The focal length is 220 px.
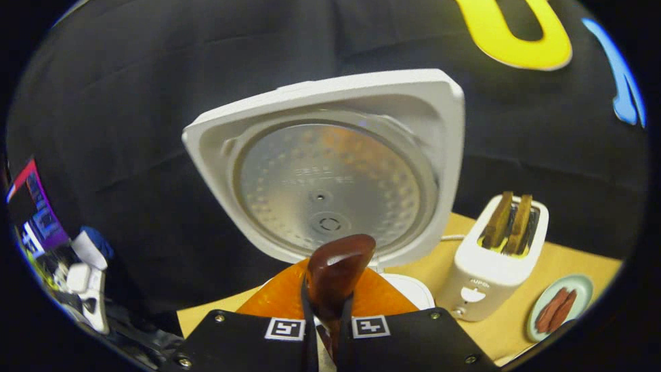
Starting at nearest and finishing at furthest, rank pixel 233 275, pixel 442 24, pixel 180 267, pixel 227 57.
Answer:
pixel 442 24 → pixel 227 57 → pixel 180 267 → pixel 233 275

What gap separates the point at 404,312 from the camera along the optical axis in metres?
0.081

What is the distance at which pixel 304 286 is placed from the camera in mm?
105

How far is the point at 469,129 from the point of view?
1.437ft

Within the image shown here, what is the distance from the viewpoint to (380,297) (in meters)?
0.095

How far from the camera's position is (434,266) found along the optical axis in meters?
0.396

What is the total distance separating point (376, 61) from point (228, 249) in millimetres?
1079

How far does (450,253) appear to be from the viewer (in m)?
0.418

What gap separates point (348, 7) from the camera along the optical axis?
39.3cm

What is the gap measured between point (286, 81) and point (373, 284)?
0.669m

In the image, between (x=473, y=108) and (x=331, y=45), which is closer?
(x=473, y=108)

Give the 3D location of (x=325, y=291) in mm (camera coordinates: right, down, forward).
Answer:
(-2, 55, 88)

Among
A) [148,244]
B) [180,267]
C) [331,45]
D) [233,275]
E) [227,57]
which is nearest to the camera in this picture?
[331,45]

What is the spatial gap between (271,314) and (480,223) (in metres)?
0.311

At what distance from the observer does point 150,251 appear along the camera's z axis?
69.3 centimetres

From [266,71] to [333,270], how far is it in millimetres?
724

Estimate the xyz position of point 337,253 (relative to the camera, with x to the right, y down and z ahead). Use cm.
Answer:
(0.3, 3.1, 8.5)

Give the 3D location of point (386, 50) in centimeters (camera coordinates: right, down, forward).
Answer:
(14.8, -38.8, 43.9)

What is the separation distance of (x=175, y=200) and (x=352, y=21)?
38.98 inches

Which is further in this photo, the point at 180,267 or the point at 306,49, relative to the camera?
the point at 180,267

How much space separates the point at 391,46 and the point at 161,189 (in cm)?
100.1

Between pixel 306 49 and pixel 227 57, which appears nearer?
pixel 306 49

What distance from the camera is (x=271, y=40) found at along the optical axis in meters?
0.532
